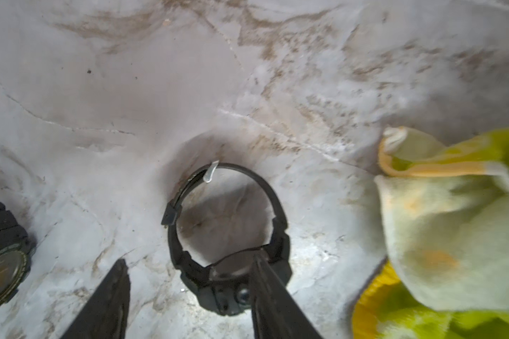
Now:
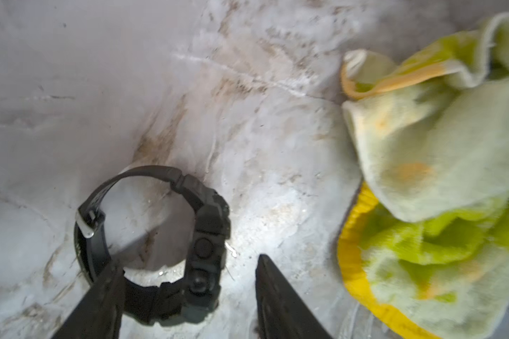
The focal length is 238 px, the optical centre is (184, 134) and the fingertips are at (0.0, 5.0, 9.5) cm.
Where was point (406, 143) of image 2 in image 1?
[438, 229]
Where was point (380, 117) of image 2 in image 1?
[410, 200]
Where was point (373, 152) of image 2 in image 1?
[400, 231]
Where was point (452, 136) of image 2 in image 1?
[485, 237]
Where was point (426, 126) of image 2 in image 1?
[462, 218]
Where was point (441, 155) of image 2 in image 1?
[471, 252]
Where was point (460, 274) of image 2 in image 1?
out of view
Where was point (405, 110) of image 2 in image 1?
[439, 199]
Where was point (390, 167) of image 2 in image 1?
[416, 249]
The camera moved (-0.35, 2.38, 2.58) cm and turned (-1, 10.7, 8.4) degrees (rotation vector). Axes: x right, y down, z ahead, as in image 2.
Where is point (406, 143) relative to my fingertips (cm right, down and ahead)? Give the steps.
Same point in image 1: (438, 229)
Lens distortion: small
Without the rotation = (438, 229) rotated by (1, -10.7, -8.4) degrees = (366, 181)
Disparity in x = 366 − 406 = -40 px
Pixels from centre = 366 − 184 = 182 px
Depth = (focal length × move right − pixels from centre × move ahead) ÷ disparity = (238 × (-0.35) − 182 × 2.58) ÷ (-40) = (-83.3 − 469.56) ÷ (-40) = -552.86 ÷ (-40) = 13.8 cm
Right of the camera = (x − centre x) × depth ÷ focal length = (406 − 184) × 13.8 ÷ 238 = 12.9 cm
Down from the camera = (y − centre y) × depth ÷ focal length = (143 − 134) × 13.8 ÷ 238 = 0.5 cm
Offset = (right, down, depth) − fingertips = (12.9, 0.5, 13.8) − (0.0, 5.0, 9.5) = (12.9, -4.5, 4.3) cm
Is that point where the fingertips would close? no
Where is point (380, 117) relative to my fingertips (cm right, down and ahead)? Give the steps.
Same point in image 1: (410, 200)
Lens distortion: small, but non-square pixels can throw off triangulation
Depth by eye ≈ 13.0 cm
Right of the camera = (x − centre x) × depth ÷ focal length = (380 − 184) × 13.0 ÷ 238 = 10.7 cm
Down from the camera = (y − centre y) × depth ÷ focal length = (117 − 134) × 13.0 ÷ 238 = -0.9 cm
Offset = (right, down, depth) − fingertips = (10.7, -0.9, 13.0) − (0.0, 5.0, 9.5) = (10.7, -5.9, 3.5) cm
Is that point where the fingertips would close? no
